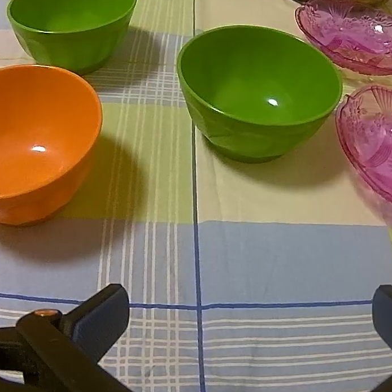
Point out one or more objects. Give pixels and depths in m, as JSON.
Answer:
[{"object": "orange bowl", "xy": [12, 143], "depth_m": 0.363}]

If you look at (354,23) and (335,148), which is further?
(354,23)

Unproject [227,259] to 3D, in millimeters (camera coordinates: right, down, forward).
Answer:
(24, 50, 331)

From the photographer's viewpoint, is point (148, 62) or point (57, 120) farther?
point (148, 62)

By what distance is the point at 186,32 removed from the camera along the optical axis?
0.531 metres

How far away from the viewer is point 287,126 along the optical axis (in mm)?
316

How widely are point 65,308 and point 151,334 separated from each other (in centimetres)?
6.6

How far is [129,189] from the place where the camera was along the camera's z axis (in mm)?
368

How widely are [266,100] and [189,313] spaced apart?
0.757ft

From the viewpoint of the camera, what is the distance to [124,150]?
0.396 metres

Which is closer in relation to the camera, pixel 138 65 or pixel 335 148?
pixel 335 148

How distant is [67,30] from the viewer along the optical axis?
1.594 feet

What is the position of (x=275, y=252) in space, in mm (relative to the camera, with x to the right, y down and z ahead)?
(64, 46, 336)

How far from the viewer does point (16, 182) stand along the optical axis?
35.1 cm

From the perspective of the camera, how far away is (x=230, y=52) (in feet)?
1.332

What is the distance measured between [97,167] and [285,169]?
175 millimetres

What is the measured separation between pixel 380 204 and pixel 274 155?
4.44 inches

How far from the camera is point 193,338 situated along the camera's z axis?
0.956ft
